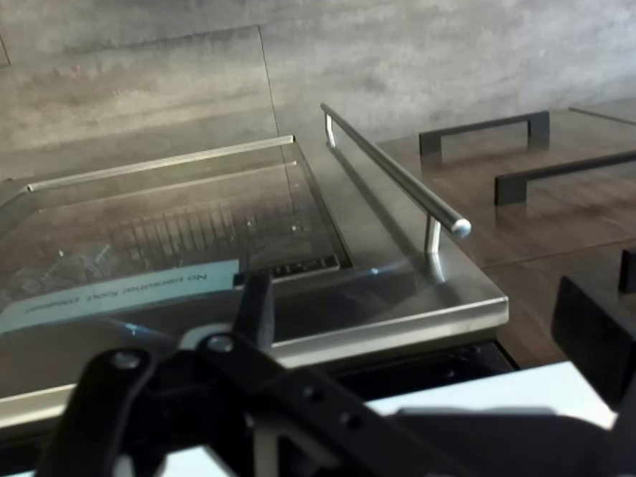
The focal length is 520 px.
the spot at (483,119) observed depth ... 110cm.
the black pulls located at (588,166) observed depth ... 60cm.
the spot at (279,272) observed depth ... 40cm.
